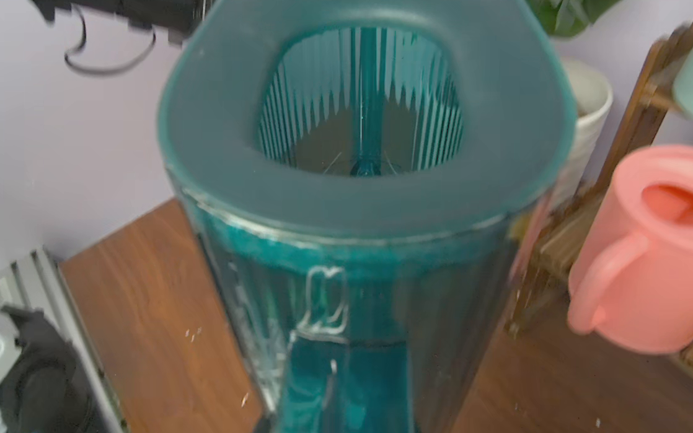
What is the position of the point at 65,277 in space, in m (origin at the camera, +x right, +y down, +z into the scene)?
(-0.419, 0.085, 0.601)

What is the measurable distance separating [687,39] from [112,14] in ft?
1.625

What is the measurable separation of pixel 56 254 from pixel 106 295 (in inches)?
7.26

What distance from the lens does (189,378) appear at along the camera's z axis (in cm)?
48.8

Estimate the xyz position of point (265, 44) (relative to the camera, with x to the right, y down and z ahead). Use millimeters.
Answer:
(-20, -39, 100)

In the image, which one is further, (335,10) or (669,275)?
(669,275)

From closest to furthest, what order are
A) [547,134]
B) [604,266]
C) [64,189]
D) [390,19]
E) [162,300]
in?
[547,134] → [390,19] → [604,266] → [162,300] → [64,189]

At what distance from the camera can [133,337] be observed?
1.735ft

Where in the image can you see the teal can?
[352, 248]

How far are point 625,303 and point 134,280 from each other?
0.575m

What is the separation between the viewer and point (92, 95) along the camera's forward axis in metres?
0.607

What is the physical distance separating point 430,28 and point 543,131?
4.0cm

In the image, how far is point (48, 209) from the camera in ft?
2.088

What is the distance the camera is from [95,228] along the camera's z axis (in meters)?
0.704

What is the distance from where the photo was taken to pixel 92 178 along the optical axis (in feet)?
2.173

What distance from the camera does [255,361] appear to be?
0.097 meters

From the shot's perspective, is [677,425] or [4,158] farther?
[4,158]

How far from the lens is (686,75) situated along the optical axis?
338 mm
